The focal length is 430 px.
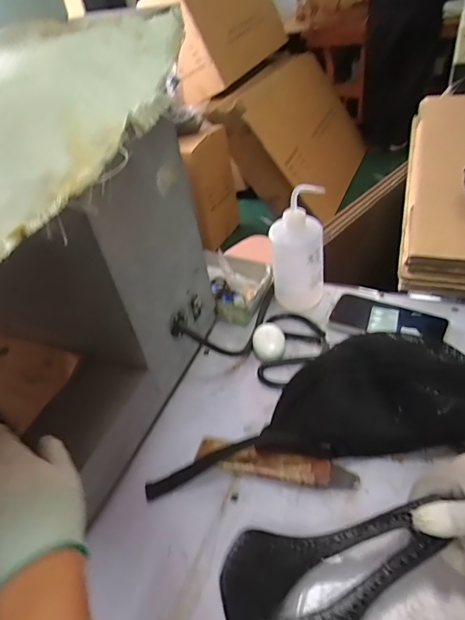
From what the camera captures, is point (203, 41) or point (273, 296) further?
point (203, 41)

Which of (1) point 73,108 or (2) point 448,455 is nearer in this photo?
(1) point 73,108

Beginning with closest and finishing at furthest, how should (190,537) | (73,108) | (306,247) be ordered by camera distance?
(73,108) → (190,537) → (306,247)

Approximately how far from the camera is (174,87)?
1982 millimetres

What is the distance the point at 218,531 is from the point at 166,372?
19.7 cm

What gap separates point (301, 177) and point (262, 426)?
5.982 feet

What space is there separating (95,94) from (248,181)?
80.21 inches

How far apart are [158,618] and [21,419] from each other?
0.267 metres

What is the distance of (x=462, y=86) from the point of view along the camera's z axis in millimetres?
1100

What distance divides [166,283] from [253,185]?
1853mm

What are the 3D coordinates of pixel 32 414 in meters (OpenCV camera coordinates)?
(-0.242, 0.126, 0.517)

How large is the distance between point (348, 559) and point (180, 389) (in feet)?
1.001

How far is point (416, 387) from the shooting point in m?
0.497

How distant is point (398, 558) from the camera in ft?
1.256

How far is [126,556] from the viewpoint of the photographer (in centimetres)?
44.9

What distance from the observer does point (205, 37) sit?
2213 millimetres

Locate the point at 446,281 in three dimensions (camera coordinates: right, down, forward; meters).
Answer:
(0.318, -0.043, 0.656)

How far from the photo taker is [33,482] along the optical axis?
354 mm

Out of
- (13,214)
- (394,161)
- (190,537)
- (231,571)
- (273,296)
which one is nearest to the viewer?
(13,214)

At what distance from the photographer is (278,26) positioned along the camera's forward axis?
97.93 inches

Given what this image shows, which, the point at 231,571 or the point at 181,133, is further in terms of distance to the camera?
the point at 181,133

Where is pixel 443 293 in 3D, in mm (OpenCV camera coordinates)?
(318, -25, 664)

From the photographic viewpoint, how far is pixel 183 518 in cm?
47.8
